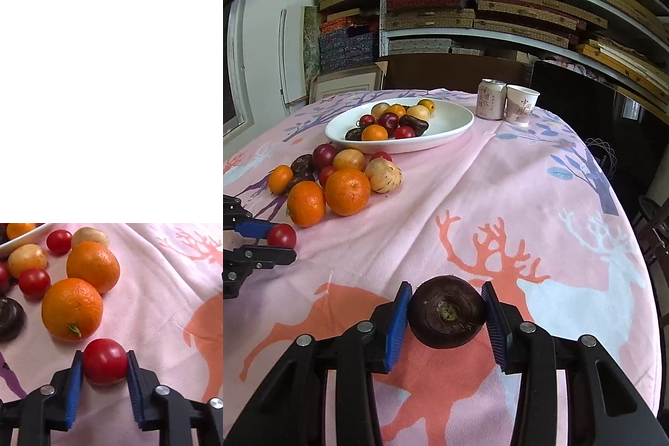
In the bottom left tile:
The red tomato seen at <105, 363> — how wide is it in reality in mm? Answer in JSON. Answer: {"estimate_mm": 28}
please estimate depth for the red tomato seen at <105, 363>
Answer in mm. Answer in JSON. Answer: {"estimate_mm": 105}
